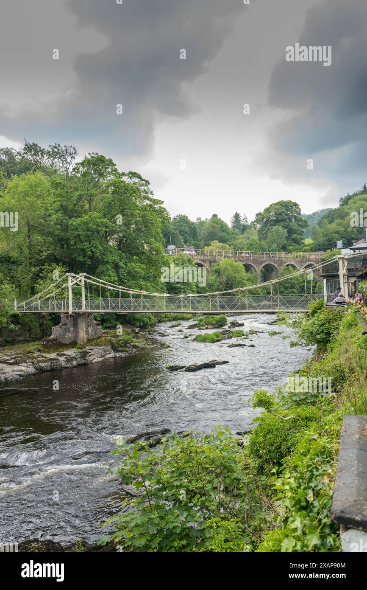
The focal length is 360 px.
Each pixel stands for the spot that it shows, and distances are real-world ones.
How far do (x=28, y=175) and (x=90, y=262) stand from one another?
7.76m

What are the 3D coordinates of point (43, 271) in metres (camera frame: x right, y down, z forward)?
(-9.74, -1.63, 24.97)

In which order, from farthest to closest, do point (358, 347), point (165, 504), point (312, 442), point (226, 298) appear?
point (226, 298)
point (358, 347)
point (165, 504)
point (312, 442)

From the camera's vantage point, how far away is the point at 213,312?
18672 mm

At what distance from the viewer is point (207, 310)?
1902 cm

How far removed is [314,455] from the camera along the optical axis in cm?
269

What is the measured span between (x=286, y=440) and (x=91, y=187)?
84.0 feet

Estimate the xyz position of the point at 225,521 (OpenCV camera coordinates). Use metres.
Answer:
(0.44, 2.38, 3.80)

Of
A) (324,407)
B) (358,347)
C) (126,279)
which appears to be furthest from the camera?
(126,279)

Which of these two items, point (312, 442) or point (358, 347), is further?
point (358, 347)

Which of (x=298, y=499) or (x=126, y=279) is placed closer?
(x=298, y=499)

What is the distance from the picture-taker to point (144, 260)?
28.5m

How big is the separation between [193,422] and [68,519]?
431 cm

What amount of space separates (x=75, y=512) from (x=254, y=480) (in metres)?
3.21

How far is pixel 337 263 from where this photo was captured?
92.1ft

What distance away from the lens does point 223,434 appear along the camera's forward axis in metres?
5.25

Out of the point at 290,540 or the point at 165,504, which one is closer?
the point at 290,540

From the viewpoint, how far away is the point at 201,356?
62.7ft

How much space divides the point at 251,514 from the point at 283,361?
13.0 metres

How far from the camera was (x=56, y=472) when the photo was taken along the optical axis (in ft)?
24.3

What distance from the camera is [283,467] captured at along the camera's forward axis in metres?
3.86

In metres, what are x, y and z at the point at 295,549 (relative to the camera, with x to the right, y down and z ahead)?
(0.65, 1.49, 2.11)
